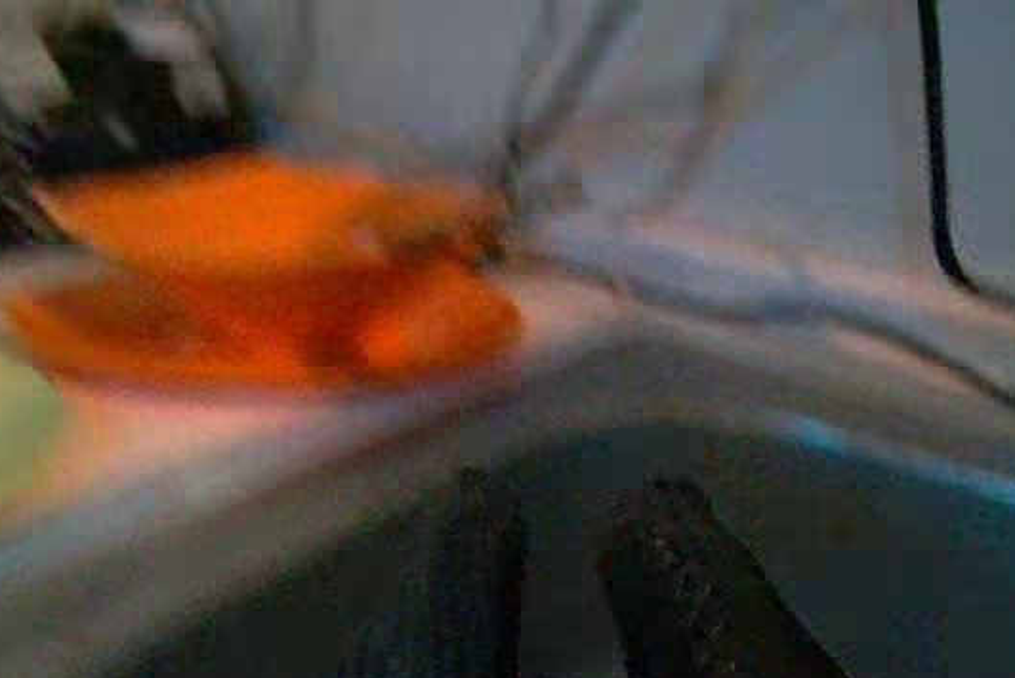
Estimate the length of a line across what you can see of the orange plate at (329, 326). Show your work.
Physical size ≈ 20.7 cm
Endpoints: (21, 343), (518, 317)
Size in pixels = √((518 - 21)² + (343 - 317)²) = 498 px
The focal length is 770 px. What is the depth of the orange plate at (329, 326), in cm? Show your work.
Distance from the camera = focal length · physical size / size in pixels = 770 · 20.7 / 498 = 32.0 cm
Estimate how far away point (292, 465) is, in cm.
27.0
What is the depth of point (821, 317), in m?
0.385
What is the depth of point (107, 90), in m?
0.558
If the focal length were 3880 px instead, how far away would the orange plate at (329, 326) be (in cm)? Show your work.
Distance from the camera = focal length · physical size / size in pixels = 3880 · 20.7 / 498 = 161.3 cm
